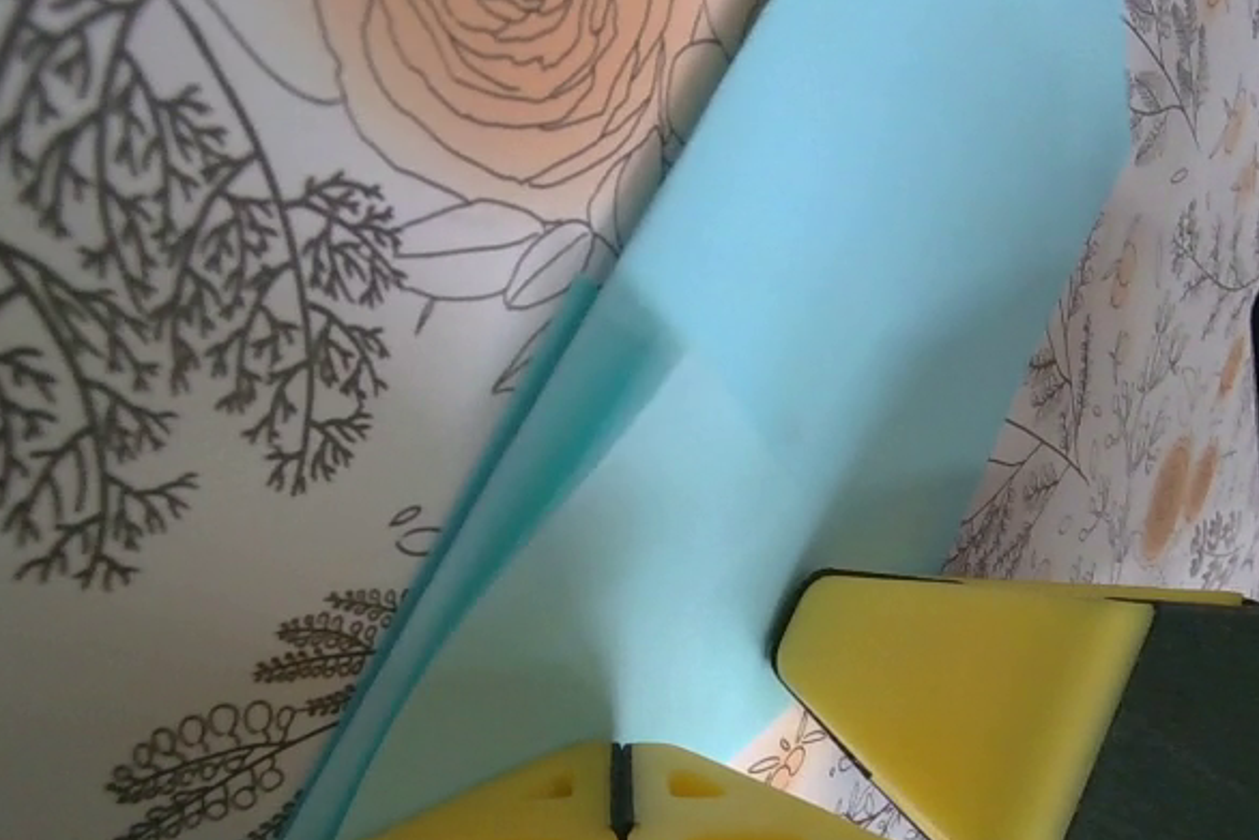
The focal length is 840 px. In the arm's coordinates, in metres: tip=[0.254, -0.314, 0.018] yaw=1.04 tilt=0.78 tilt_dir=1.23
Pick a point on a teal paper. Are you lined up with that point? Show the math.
Teal paper: pixel (828, 299)
Spot straight below the gripper: (600, 771)
Error right in the picture ≈ 0.038 m
Error up in the picture ≈ 0.050 m
Picture right, in the arm's axes = (cos(yaw), sin(yaw)) = (cos(1.04), sin(1.04)) = (0.506, 0.862)
Picture up, in the arm's axes = (-sin(yaw), cos(yaw)) = (-0.862, 0.506)
Move = error right × picture right + error up × picture up = 0.038 × (0.506, 0.862) + 0.050 × (-0.862, 0.506) = (-0.024, 0.058) m
Target = tip + move = (0.254, -0.314) + (-0.024, 0.058) = (0.230, -0.256) m
Distance to move = √((-0.024)² + 0.058²) = 0.063 m
Lined up (within 0.02 m)? 0.063 ≥ 0.02, so no
